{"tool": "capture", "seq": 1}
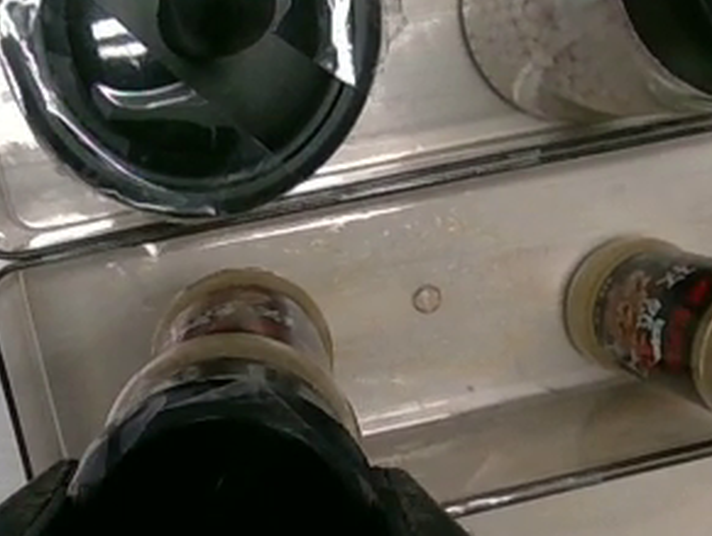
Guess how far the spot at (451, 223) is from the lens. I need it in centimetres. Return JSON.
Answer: {"estimate_cm": 28.7}
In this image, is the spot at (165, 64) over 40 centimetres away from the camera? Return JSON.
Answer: {"estimate": false}
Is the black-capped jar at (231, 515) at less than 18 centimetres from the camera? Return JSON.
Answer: {"estimate": true}
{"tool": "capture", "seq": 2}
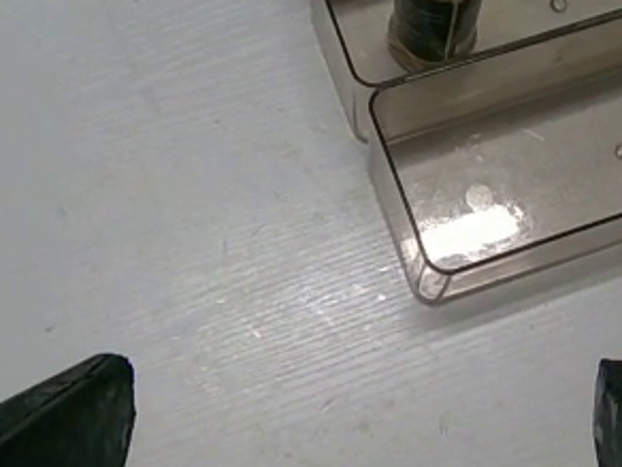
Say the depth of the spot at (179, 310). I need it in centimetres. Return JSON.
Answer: {"estimate_cm": 36.6}
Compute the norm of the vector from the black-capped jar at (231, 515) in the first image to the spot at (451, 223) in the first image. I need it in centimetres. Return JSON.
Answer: {"estimate_cm": 17.7}
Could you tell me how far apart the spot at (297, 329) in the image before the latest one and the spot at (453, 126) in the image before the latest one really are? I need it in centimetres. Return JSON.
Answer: {"estimate_cm": 11.3}
